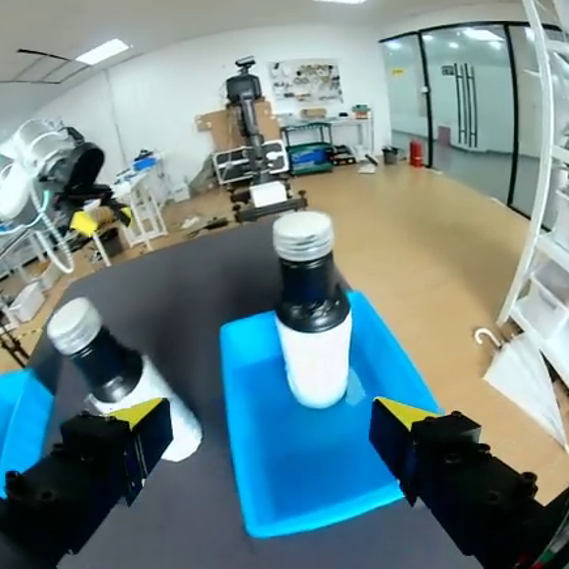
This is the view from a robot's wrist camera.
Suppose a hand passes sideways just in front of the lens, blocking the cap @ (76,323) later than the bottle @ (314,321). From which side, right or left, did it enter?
right
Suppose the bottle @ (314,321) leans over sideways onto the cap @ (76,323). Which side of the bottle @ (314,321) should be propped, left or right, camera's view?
left
